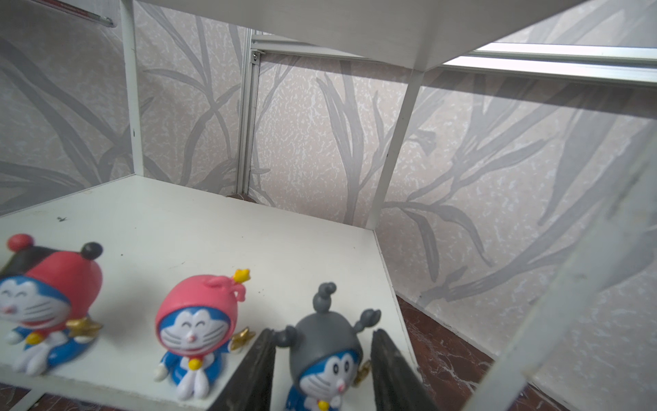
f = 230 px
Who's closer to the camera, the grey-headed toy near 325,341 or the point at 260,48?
grey-headed toy near 325,341
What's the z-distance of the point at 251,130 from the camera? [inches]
27.4
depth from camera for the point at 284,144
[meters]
0.629
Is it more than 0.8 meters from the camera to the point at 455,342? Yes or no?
no
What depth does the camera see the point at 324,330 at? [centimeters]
8.7
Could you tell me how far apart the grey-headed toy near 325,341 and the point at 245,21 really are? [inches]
9.4
